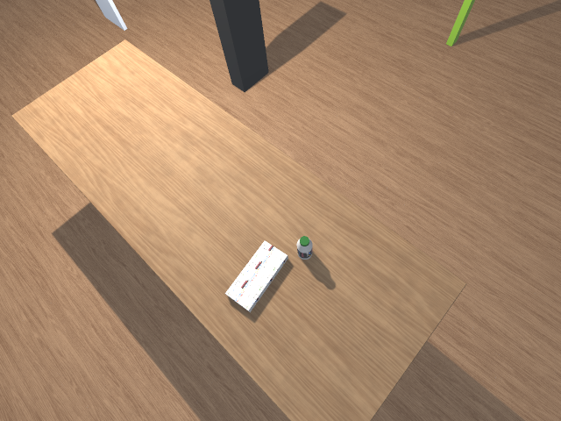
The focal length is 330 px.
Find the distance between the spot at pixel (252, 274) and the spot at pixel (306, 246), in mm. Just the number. 202
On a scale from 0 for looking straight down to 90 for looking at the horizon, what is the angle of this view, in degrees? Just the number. 26
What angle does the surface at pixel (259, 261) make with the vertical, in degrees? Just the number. 90
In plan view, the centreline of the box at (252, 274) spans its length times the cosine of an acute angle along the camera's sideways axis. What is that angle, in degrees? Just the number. 55
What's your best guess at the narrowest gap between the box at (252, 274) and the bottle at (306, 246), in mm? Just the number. 35
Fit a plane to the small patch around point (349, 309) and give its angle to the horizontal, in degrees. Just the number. 0
